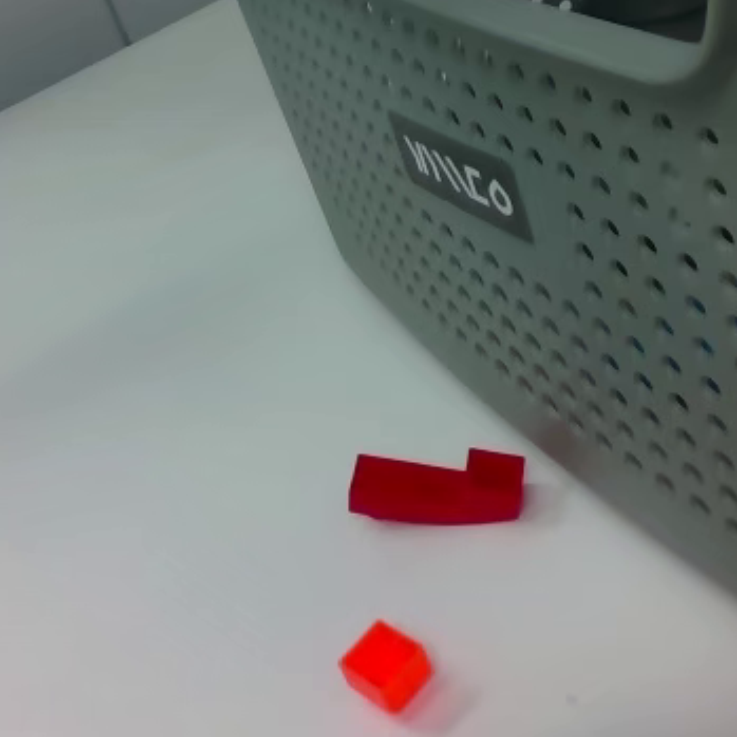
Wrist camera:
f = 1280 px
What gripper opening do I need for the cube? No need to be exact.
about 2 cm

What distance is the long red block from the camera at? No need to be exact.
about 35 cm

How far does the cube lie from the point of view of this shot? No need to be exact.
about 31 cm

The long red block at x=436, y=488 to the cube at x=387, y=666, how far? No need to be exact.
about 6 cm

